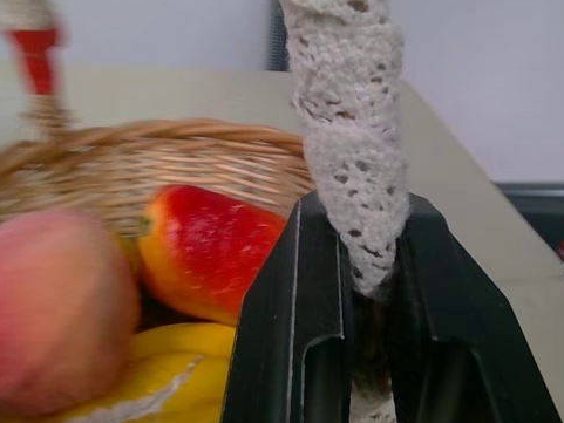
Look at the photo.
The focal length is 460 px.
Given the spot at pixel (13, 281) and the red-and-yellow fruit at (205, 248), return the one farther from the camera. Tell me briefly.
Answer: I'd go with the red-and-yellow fruit at (205, 248).
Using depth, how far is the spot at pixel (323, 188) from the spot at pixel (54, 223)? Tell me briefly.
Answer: Roughly 5.4 in.
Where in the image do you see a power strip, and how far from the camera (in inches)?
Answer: I don't see any power strip in this image.
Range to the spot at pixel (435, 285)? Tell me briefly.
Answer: 2.4 in or so.
